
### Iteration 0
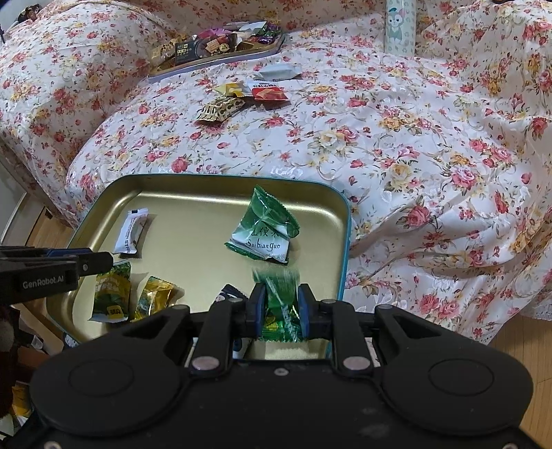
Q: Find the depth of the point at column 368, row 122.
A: The depth is 284mm.

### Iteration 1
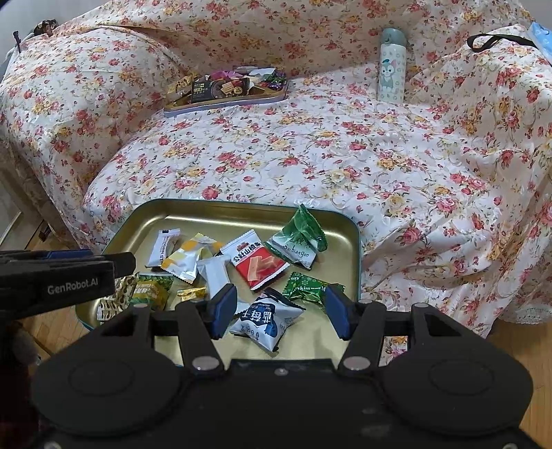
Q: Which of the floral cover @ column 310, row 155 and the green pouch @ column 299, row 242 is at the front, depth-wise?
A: The green pouch is in front.
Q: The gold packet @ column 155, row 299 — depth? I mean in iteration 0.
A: The gold packet @ column 155, row 299 sits about 204mm away.
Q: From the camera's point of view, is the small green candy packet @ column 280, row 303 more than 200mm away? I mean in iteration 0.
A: No
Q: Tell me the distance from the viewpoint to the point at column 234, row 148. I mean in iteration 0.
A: Somewhere near 286mm.
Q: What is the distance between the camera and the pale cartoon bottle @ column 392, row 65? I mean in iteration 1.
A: Somewhere near 469mm.
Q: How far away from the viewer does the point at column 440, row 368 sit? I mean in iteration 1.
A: It's 48mm away.
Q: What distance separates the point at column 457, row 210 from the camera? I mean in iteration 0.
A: Approximately 209mm.
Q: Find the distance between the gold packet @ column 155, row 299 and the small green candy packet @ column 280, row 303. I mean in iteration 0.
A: Close to 141mm.
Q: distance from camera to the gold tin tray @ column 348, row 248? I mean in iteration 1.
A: Its depth is about 295mm.
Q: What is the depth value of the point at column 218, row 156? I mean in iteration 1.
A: It's roughly 411mm from the lens.
